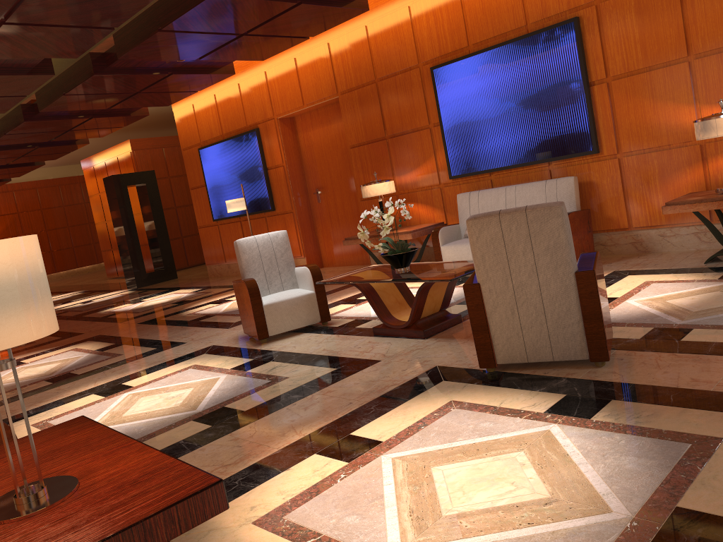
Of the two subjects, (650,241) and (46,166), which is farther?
(46,166)

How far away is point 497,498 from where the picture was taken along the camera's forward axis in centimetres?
233

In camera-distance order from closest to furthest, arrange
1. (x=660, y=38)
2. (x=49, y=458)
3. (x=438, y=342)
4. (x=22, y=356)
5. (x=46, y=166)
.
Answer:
(x=49, y=458) → (x=438, y=342) → (x=660, y=38) → (x=22, y=356) → (x=46, y=166)

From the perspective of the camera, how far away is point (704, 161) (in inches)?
239

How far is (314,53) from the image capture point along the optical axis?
9.50 meters

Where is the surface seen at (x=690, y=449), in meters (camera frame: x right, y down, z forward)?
(1.28, 0.79, 2.42)

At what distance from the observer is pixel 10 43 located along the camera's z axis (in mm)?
6202

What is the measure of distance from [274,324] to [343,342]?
0.86 meters

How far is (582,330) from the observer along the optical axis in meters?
3.47

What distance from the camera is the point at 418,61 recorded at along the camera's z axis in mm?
8202

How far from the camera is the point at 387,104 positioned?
8.69 metres

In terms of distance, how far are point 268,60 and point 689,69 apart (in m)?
6.52

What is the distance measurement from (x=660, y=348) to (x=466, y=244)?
3.79 metres

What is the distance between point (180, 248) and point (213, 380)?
1226 cm

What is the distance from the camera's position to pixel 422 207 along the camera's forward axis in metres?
8.61

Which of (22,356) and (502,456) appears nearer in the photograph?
(502,456)

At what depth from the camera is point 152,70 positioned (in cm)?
855

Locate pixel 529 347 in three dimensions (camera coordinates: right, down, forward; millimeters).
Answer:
(971, 586, 3609)

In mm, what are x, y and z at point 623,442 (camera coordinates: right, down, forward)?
(1082, 812, 2581)

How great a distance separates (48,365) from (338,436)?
15.5 feet

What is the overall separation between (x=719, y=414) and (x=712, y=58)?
14.3ft

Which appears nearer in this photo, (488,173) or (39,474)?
(39,474)

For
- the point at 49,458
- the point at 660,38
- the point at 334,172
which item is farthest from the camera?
the point at 334,172
